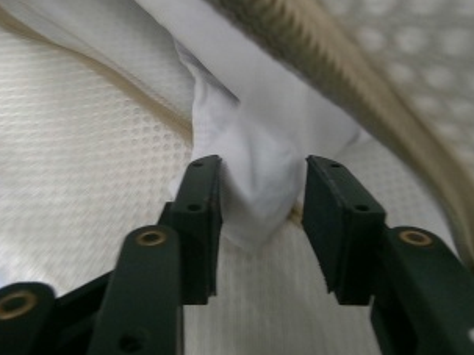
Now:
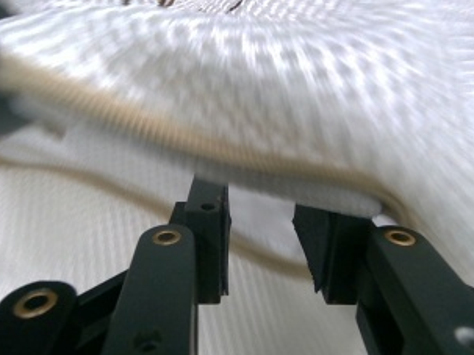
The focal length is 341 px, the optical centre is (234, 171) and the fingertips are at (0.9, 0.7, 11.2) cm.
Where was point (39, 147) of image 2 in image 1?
[71, 27]
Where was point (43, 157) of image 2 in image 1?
[72, 36]
